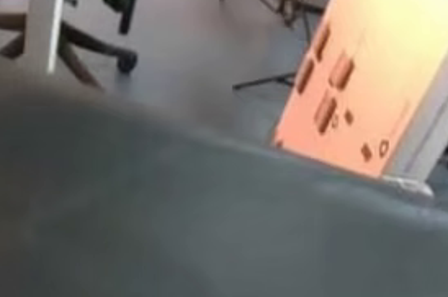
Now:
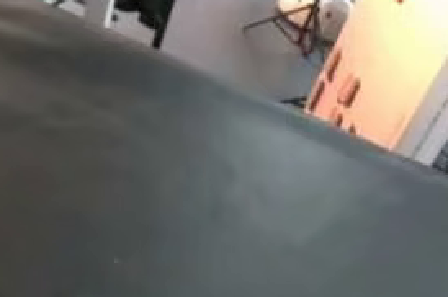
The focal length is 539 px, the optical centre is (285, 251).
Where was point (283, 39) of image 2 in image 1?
[263, 8]
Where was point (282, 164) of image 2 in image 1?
[288, 258]
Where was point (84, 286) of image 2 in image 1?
out of view
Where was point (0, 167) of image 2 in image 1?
out of view
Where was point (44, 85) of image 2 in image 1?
out of view
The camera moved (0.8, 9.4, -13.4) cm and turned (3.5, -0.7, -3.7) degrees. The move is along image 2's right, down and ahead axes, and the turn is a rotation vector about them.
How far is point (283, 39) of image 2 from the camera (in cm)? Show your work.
Same point in image 1: (263, 8)
Lens distortion: small
Corrected for the turn = (263, 8) rotated by (-3.5, 0.7, 3.7) degrees = (284, 46)
Disparity in y = 46 − 39 = 7 px, too small to triangulate
Depth ≈ 339.4 cm
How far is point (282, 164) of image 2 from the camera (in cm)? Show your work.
Same point in image 1: (288, 258)
Lens distortion: small
Corrected for the turn = (288, 258) rotated by (-3.5, 0.7, 3.7) degrees = (293, 291)
Disparity in y = 291 − 164 = 127 px
Pixels from centre = 291 − 251 = 40 px
Depth = (focal length × move down − pixels from centre × move ahead) / disparity = (539 × 9.4 − 40 × (-13.4)) / 127 = (5066.6 − (-536)) / 127 = 5602.6 / 127 = 44.1 cm
